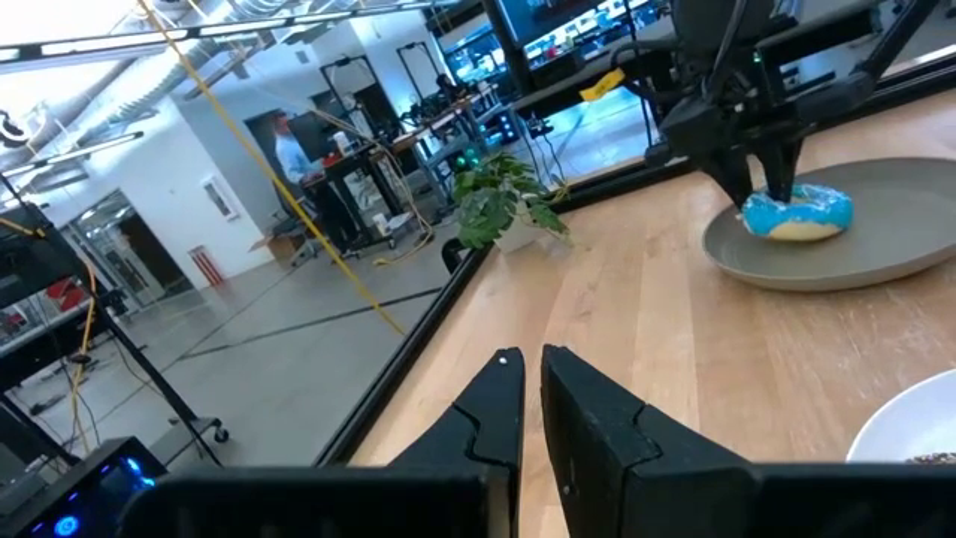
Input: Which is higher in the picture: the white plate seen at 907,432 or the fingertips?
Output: the fingertips
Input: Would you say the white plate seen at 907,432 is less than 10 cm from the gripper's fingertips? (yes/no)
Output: no
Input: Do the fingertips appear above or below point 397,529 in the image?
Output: above
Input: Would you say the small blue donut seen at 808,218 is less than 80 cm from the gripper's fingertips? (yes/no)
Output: yes
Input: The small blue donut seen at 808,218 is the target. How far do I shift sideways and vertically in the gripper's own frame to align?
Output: right by 25.6 cm; down by 3.6 cm
